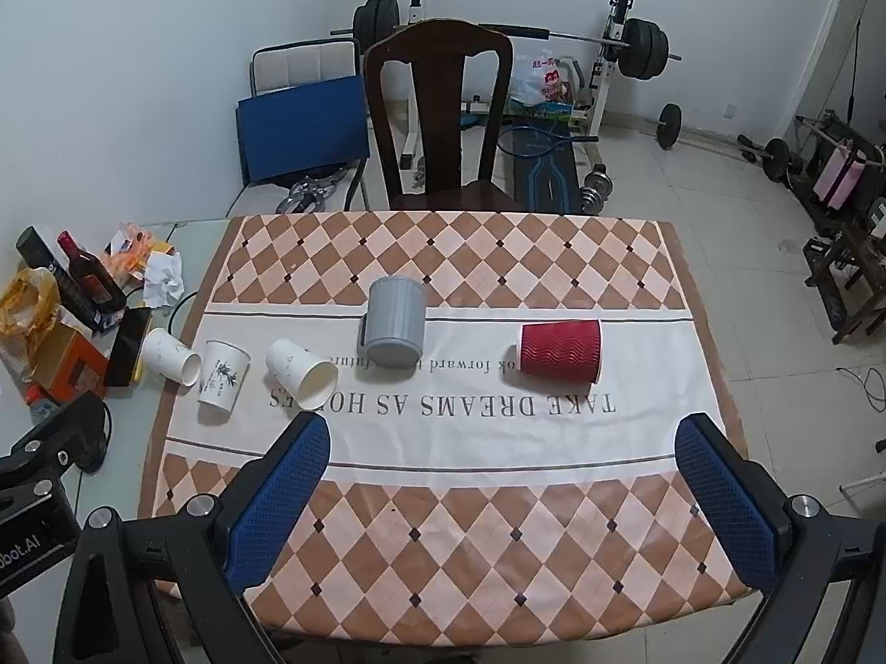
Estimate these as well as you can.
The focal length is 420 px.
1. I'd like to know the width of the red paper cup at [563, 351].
Just about 11 centimeters.
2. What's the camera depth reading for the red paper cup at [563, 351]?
I'd estimate 52 centimeters.
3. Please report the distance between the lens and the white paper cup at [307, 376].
Roughly 49 centimeters from the viewpoint.
